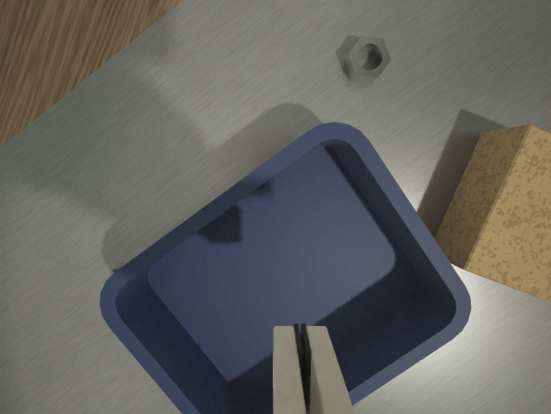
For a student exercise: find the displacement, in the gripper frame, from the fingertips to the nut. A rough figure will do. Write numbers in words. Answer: Right: five centimetres, up: twelve centimetres, forward: eight centimetres
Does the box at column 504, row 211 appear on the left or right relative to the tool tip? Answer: Right
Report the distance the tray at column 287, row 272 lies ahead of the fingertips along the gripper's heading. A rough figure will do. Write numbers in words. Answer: Seven centimetres
